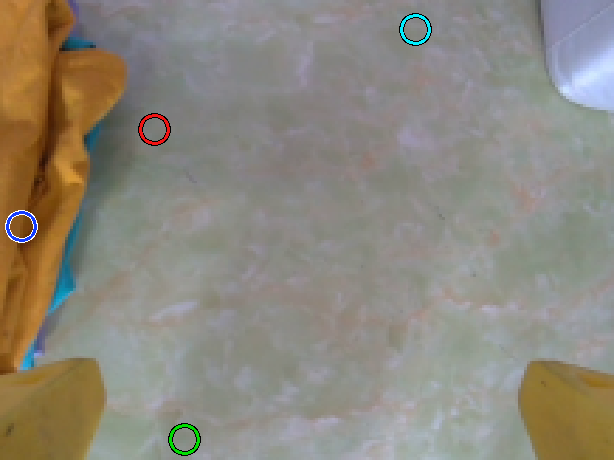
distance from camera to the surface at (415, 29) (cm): 35.8
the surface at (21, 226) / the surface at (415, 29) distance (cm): 32.9
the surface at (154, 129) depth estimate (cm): 28.2
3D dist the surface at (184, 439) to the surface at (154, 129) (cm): 19.9
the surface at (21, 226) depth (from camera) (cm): 20.3
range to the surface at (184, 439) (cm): 25.4
